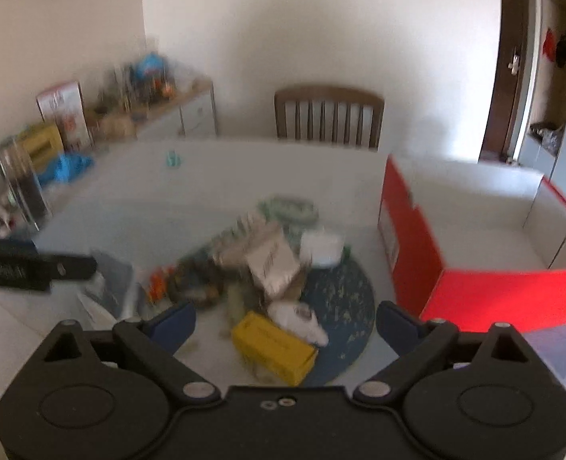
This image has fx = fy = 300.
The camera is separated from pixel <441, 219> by 40 cm.
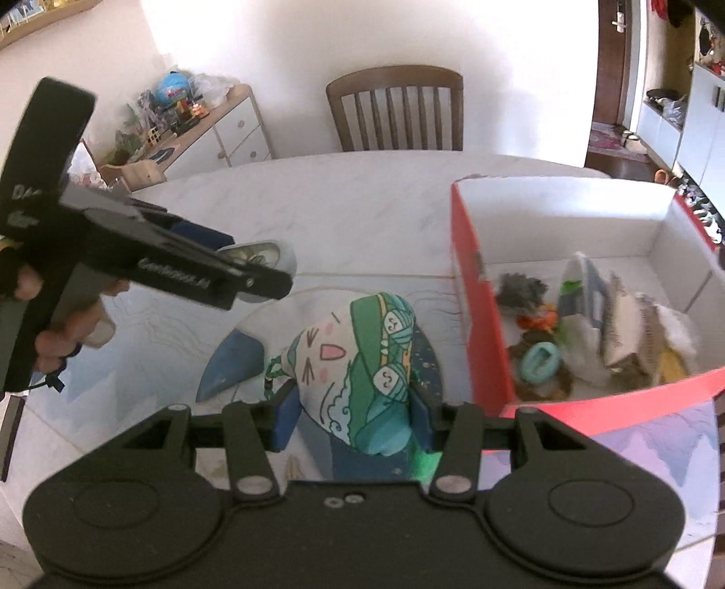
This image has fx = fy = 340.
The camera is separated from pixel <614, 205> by 27 cm.
